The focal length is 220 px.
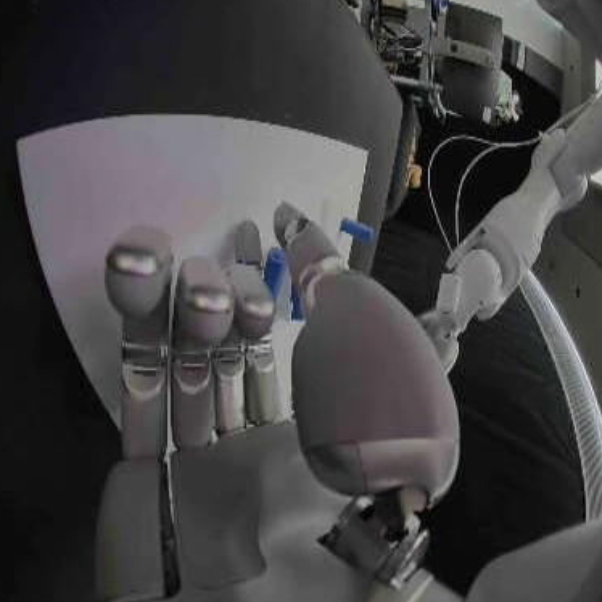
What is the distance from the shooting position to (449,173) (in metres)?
2.25

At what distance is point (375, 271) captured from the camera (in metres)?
1.69

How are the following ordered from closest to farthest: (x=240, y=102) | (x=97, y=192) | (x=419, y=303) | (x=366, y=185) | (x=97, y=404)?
(x=97, y=192) < (x=97, y=404) < (x=240, y=102) < (x=366, y=185) < (x=419, y=303)

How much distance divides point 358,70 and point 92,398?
1.138ft

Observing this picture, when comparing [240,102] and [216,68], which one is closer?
[216,68]

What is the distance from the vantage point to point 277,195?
15.2 centimetres

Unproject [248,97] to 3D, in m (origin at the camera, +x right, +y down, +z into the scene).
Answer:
(-0.029, -0.097, 0.104)

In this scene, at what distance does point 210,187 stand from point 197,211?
0.042 ft

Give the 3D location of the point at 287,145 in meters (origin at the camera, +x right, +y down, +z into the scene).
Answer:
(-0.008, -0.091, 0.143)

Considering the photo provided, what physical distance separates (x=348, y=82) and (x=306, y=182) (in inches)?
4.92

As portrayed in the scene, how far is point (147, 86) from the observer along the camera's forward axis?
5.7 cm

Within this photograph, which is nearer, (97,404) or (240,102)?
(97,404)

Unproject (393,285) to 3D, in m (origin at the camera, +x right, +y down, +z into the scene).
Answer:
(0.715, -0.092, 1.598)

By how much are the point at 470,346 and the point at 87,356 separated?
1.76 m

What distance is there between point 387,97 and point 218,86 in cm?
39.9

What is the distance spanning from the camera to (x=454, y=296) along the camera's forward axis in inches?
13.30

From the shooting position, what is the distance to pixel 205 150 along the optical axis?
0.09 meters

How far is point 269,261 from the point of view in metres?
0.15

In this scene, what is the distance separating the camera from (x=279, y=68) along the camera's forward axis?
0.11 metres

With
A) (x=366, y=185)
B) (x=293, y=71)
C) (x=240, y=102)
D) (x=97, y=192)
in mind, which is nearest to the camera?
(x=97, y=192)

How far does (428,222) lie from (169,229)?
3.26 meters

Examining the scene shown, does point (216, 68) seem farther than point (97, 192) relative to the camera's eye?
Yes

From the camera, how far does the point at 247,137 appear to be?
111 millimetres
